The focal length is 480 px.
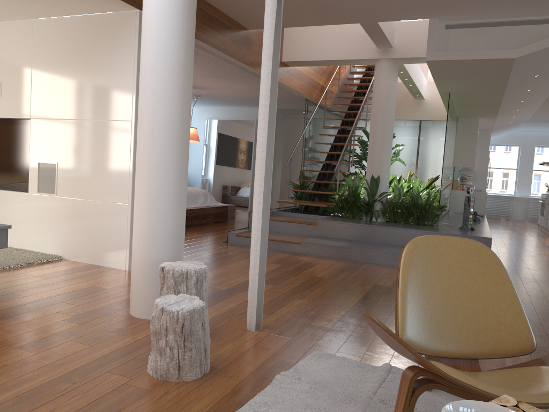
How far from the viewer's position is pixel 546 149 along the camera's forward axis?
13518 mm

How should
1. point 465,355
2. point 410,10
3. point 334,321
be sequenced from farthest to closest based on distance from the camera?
point 410,10 → point 334,321 → point 465,355

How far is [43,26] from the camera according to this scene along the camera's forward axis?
452cm

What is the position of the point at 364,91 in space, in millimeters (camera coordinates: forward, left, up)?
(9465, -1788, 2279)

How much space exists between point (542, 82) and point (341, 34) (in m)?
2.88

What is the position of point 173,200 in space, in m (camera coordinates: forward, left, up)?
(2.96, 0.62, 0.03)

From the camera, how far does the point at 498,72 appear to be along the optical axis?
17.9ft

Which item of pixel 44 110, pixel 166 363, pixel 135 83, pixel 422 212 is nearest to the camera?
pixel 166 363

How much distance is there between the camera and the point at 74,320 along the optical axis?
2.86 meters

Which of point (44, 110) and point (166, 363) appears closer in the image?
point (166, 363)

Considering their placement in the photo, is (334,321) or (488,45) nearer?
(334,321)

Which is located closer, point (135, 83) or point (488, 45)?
point (135, 83)

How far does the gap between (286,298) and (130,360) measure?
155 cm

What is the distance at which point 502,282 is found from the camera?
1983 mm

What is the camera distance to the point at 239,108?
35.8 ft

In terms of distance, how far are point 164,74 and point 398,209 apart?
171 inches

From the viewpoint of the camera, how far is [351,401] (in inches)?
80.8

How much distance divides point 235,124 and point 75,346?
8.77m

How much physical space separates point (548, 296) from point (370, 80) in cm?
662

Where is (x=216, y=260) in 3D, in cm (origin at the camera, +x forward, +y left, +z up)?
(495, 60, -57)

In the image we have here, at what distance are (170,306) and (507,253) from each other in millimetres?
6071

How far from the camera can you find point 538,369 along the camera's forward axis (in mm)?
1650

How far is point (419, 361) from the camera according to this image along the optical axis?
145cm
